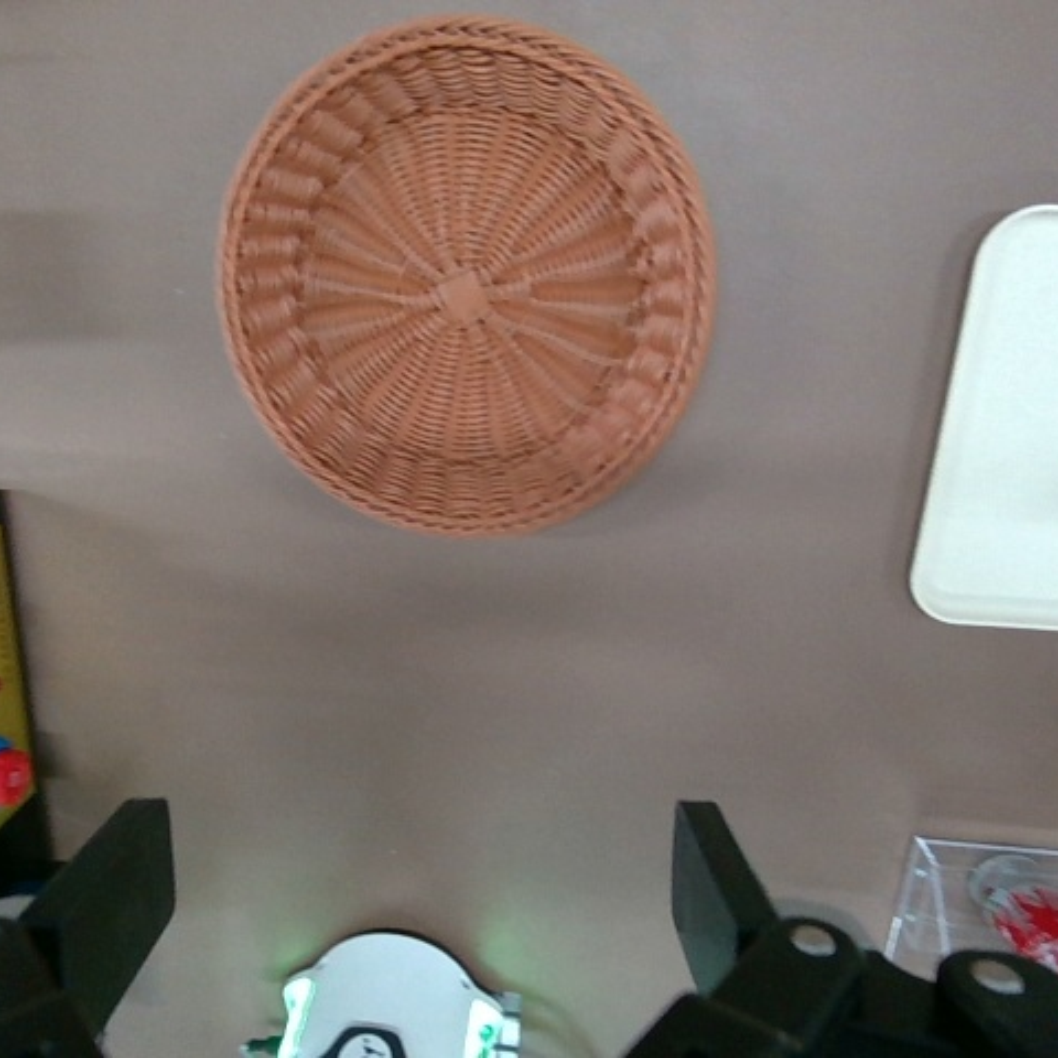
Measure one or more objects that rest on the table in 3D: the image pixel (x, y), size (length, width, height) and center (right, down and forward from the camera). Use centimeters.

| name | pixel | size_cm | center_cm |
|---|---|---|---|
| round wicker basket | [468, 276] | [28.1, 28.1, 5.3] | [-3.8, -14.4, 52.5] |

